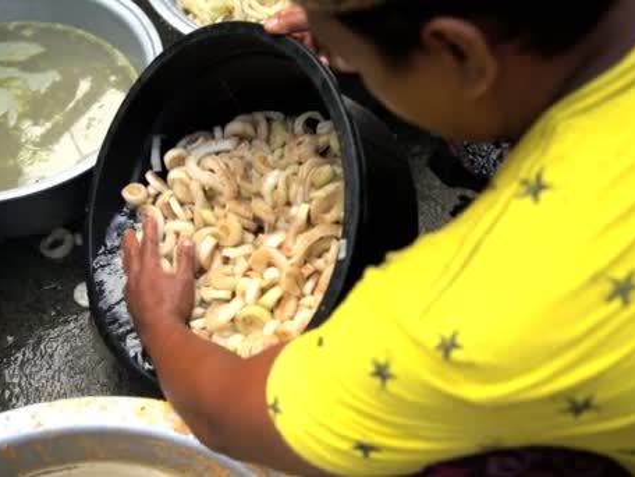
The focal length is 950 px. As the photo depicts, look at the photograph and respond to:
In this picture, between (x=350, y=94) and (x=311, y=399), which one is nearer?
(x=311, y=399)

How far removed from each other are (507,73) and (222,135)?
0.83 m

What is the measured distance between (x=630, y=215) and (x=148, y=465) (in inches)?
32.3

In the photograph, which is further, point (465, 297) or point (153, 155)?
point (153, 155)

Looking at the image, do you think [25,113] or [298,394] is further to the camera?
[25,113]

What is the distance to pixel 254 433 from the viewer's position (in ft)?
2.94

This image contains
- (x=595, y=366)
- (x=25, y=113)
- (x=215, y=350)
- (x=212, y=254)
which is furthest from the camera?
(x=25, y=113)

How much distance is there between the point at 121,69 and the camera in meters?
1.78

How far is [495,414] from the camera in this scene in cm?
75

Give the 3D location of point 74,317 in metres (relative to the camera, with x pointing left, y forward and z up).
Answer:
(0.41, 1.59, -0.13)

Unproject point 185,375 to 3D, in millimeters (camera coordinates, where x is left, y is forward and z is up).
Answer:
(148, 1068, -154)

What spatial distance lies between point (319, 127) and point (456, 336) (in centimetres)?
78

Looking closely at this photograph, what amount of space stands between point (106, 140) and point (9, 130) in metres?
0.38

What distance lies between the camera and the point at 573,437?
79cm

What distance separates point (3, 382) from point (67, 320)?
146mm

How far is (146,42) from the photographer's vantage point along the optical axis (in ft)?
5.48

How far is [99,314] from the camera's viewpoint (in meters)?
1.38

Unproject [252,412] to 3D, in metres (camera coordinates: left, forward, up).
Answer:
(0.06, 0.89, -0.16)

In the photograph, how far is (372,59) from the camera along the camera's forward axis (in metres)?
0.75

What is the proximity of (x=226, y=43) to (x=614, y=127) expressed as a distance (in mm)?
737

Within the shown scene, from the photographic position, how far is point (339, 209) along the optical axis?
1.38m

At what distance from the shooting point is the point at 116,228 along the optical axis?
1.47m

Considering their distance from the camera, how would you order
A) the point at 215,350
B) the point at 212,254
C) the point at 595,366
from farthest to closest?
1. the point at 212,254
2. the point at 215,350
3. the point at 595,366
